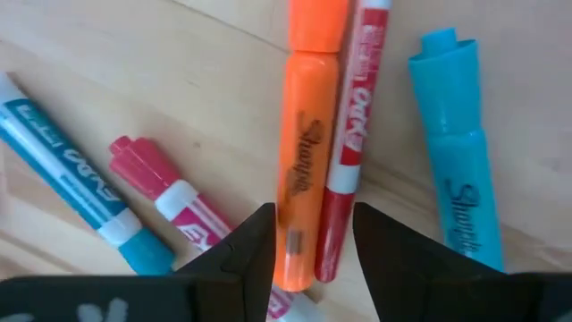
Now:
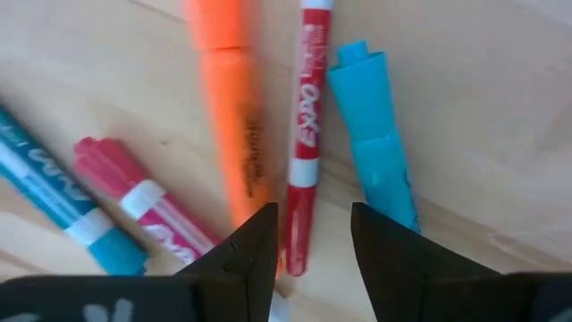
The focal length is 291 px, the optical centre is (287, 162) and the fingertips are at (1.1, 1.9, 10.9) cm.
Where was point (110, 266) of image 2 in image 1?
[139, 266]
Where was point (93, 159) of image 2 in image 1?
[128, 159]
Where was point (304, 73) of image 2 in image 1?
[358, 76]
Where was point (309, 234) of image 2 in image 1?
[343, 240]
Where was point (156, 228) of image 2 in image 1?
[189, 229]
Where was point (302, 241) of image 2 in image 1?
[335, 247]
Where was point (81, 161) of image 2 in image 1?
[116, 160]
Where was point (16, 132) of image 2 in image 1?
[52, 133]
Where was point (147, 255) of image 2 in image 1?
[176, 256]
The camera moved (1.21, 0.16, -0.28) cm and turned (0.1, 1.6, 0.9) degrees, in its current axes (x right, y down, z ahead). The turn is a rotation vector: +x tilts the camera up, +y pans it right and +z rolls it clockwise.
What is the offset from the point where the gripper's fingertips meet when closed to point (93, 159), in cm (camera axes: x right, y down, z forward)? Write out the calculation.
Match in image 1: (128, 159)
Lens distortion: small
With the camera's turn undone = (128, 159) rotated by (-0.1, -1.6, -0.9) degrees = (117, 162)
Disparity in x = 117 - 93 = 24 px
Pixels from centre = 117 - 287 = -170 px
Depth = (focal length × move right - pixels from centre × move ahead) / disparity = (291 × 1.21 - (-170) × (-0.28)) / 24 = (352.11 - 47.6) / 24 = 304.51 / 24 = 12.7 cm
Right of the camera = (x - centre x) × depth / focal length = (93 - 287) × 12.7 / 291 = -8.5 cm
Down from the camera = (y - centre y) × depth / focal length = (159 - 162) × 12.7 / 291 = -0.1 cm
Offset = (right, down, depth) - fingertips = (-8.5, -0.1, 12.7) - (1.1, 1.9, 10.9) = (-9.6, -2.0, 1.8) cm
If I closed now, would that point be between the fingertips? no
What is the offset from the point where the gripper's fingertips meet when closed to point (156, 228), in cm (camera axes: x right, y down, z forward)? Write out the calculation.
Match in image 1: (189, 229)
Lens distortion: small
With the camera's turn undone = (189, 229) rotated by (-0.1, -1.6, -0.9) degrees = (181, 232)
Disparity in x = 181 - 156 = 25 px
Pixels from centre = 181 - 287 = -106 px
Depth = (focal length × move right - pixels from centre × move ahead) / disparity = (291 × 1.21 - (-106) × (-0.28)) / 25 = (352.11 - 29.68) / 25 = 322.43 / 25 = 12.9 cm
Right of the camera = (x - centre x) × depth / focal length = (156 - 287) × 12.9 / 291 = -5.8 cm
Down from the camera = (y - centre y) × depth / focal length = (228 - 162) × 12.9 / 291 = 2.9 cm
Offset = (right, down, depth) - fingertips = (-5.8, 2.9, 12.9) - (1.1, 1.9, 10.9) = (-6.9, 1.0, 2.0) cm
If I closed now, would that point be between the fingertips? no
